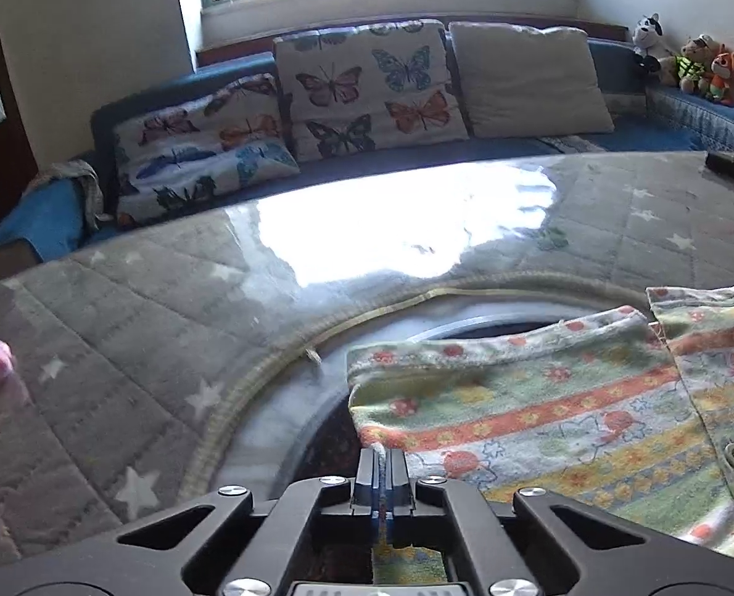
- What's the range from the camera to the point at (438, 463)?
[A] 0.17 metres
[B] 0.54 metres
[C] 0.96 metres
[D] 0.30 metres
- [A]
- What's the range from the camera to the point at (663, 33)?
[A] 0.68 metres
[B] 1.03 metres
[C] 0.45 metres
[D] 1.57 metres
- [D]
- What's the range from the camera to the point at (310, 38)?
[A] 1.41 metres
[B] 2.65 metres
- [A]
